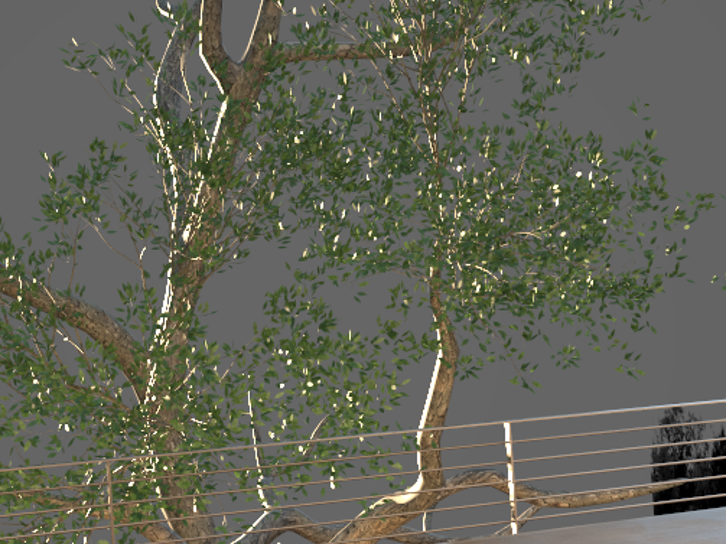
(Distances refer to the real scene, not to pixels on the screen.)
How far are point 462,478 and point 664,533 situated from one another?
11.3 m

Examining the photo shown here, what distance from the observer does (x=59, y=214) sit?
817cm

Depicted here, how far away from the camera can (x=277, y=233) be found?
9140 millimetres

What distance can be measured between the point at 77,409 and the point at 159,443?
3.52 ft

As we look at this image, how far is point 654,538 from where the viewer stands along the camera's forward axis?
3.65ft

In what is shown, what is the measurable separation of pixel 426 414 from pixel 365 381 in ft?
7.67

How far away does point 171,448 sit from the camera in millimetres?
13061

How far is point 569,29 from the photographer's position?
9.16m

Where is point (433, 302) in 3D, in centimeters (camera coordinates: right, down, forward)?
(56, 24, 1001)

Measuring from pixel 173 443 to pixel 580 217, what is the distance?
21.4 feet

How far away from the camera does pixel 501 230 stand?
29.0 feet

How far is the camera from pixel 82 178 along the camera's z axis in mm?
8638

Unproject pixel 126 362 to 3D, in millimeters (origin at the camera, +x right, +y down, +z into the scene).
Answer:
(-2376, 919, 12932)

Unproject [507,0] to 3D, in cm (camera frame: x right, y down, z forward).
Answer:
(100, -187, 880)

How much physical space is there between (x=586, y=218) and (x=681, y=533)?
6275 mm

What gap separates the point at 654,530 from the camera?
1159mm

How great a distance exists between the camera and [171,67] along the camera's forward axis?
49.5ft
